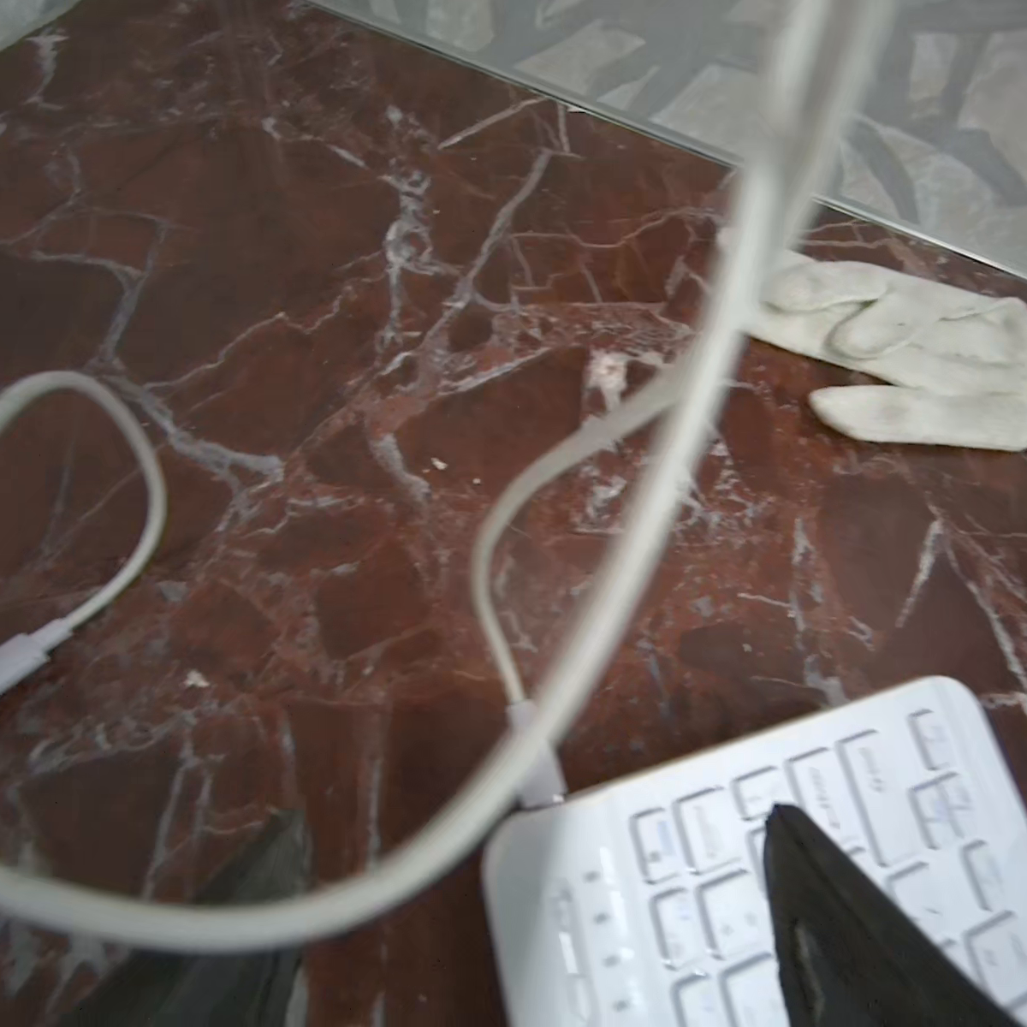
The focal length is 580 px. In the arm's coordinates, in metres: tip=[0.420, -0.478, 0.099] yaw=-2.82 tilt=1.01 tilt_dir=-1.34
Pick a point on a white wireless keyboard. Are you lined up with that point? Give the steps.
White wireless keyboard: pixel (620, 879)
Spot straight below the gripper: (508, 846)
Error right in the image ≈ 0.026 m
Error up in the image ≈ -0.007 m
Image right, in the arm's axes = (cos(yaw), sin(yaw)) = (cos(-2.82), sin(-2.82)) = (-0.949, -0.316)
Image up, in the arm's axes = (-sin(yaw), cos(yaw)) = (0.316, -0.949)
Move = error right · image right + error up · image up = 0.026 · (-0.949, -0.316) + (-0.007) · (0.316, -0.949) = (-0.027, -0.002) m
Target = tip + move = (0.420, -0.478) + (-0.027, -0.002) = (0.393, -0.480) m
Length of the move = √((-0.027)² + (-0.002)²) = 0.027 m
Lined up (within 0.02 m)? 0.027 ≥ 0.02, so no
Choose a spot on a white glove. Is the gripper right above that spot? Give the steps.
White glove: pixel (997, 390)
Spot straight below the gripper: (508, 846)
Error right in the image ≈ 0.234 m
Error up in the image ≈ 0.181 m
Image right, in the arm's axes = (cos(yaw), sin(yaw)) = (cos(-2.82), sin(-2.82)) = (-0.949, -0.316)
Image up, in the arm's axes = (-sin(yaw), cos(yaw)) = (0.316, -0.949)
Move = error right · image right + error up · image up = 0.234 · (-0.949, -0.316) + 0.181 · (0.316, -0.949) = (-0.165, -0.246) m
Target = tip + move = (0.420, -0.478) + (-0.165, -0.246) = (0.255, -0.724) m
Length of the move = √((-0.165)² + (-0.246)²) = 0.296 m
Lined up (within 0.02 m)? 0.296 ≥ 0.02, so no
